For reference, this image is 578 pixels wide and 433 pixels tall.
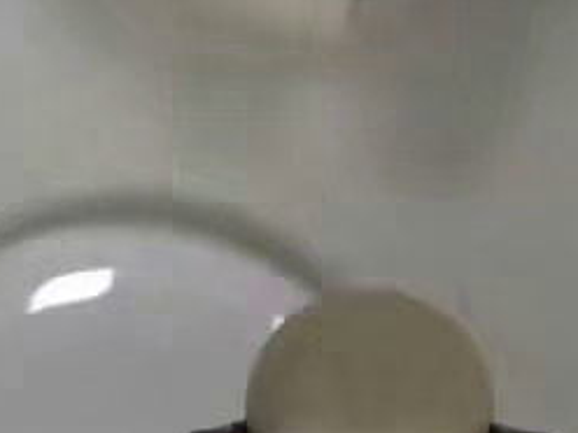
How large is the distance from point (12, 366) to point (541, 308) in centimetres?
29.6

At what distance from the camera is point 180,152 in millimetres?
428

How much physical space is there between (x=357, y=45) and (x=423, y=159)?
0.251ft

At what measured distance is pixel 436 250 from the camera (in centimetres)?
44.5

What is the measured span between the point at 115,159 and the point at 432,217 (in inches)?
7.10

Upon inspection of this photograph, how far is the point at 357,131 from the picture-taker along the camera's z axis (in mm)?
448

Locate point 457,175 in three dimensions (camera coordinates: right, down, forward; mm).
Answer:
(100, -24, 454)

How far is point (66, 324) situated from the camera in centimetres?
39.9

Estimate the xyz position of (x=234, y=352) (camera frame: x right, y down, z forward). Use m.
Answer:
(-0.029, 0.073, 0.411)

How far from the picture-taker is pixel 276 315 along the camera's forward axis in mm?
416

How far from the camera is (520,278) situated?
0.451 meters

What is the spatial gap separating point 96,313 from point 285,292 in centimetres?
9.9

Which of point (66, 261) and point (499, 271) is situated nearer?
point (66, 261)

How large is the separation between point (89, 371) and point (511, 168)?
26.7 centimetres

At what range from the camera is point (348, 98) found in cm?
45.0

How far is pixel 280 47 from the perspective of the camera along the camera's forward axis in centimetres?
44.8

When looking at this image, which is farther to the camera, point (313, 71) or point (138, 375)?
point (313, 71)

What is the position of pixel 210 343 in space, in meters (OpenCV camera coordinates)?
(-0.041, 0.068, 0.411)

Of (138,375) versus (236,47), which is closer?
(138,375)

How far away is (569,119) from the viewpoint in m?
0.473

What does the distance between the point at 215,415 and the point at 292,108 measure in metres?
0.175
